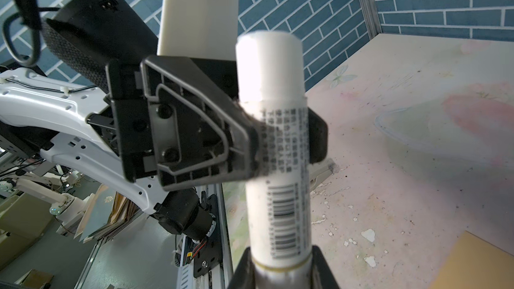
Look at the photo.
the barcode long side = 0.024 metres
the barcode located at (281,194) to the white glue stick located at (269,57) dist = 0.042 metres
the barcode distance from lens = 0.070 metres
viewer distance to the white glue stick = 0.065 metres
